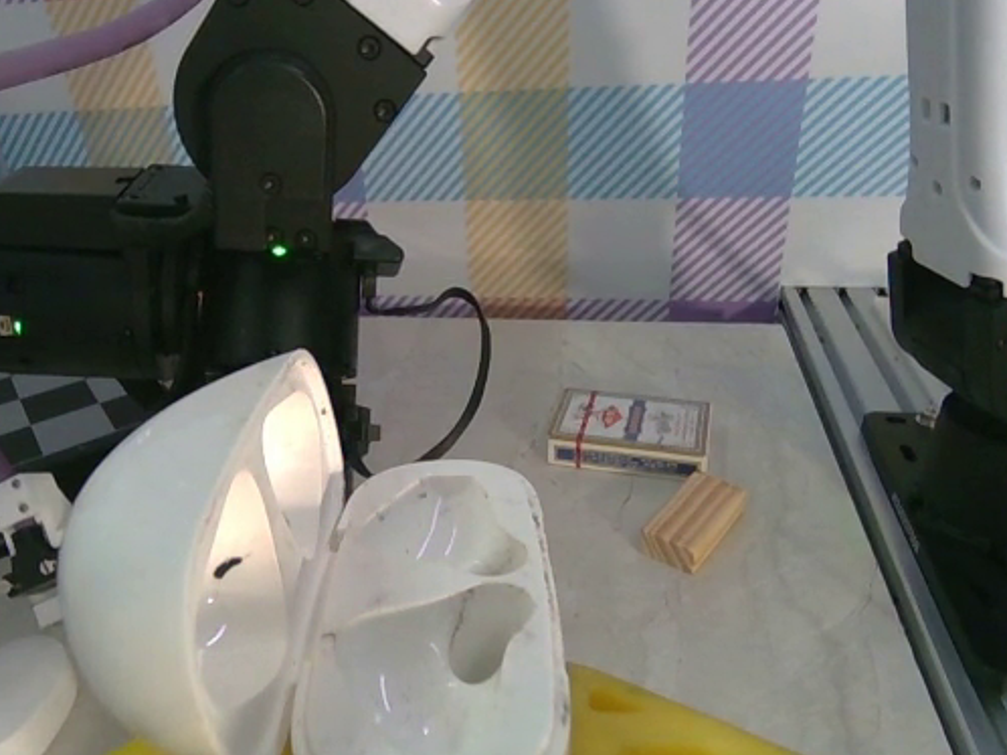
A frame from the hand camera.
From the lens, the wooden block at (x=704, y=511) is about 39.4 centimeters away.
The real width of the wooden block at (x=704, y=511) is roughly 3.0 centimeters.
The straight-line distance between the wooden block at (x=704, y=511) and the charging case at (x=251, y=612) is 36.5 centimeters.
